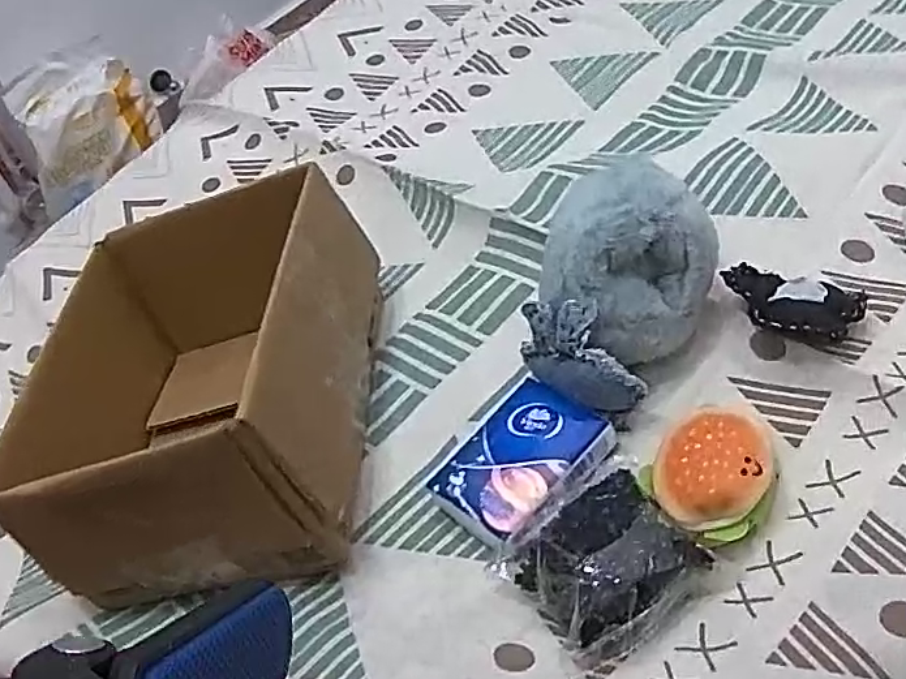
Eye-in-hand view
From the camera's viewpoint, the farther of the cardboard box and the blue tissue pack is the cardboard box.
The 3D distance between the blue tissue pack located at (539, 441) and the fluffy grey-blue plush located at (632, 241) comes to 9 cm.
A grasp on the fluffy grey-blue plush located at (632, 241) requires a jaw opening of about 8 cm.
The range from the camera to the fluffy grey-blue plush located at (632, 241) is 41 cm.
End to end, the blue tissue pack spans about 7 cm.
